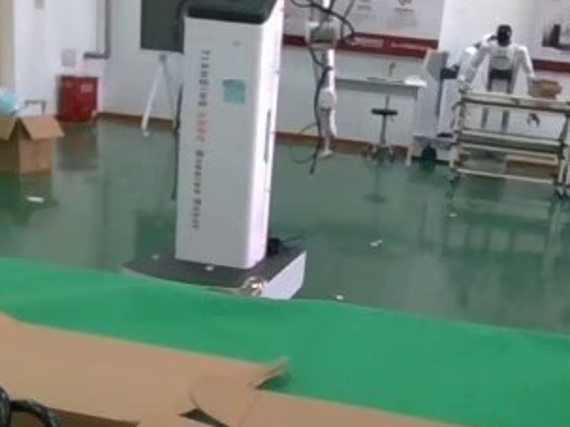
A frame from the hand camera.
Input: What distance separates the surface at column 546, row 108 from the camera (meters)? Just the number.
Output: 5.77
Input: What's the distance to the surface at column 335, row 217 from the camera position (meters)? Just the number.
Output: 4.70
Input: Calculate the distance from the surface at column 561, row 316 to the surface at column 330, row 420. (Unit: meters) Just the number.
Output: 3.00
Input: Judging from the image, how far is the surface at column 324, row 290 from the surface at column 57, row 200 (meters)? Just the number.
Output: 2.03
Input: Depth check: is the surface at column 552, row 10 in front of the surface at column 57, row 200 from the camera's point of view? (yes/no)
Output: no
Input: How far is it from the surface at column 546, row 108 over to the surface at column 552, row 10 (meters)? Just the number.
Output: 1.01
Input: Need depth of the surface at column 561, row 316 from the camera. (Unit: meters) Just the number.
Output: 3.24
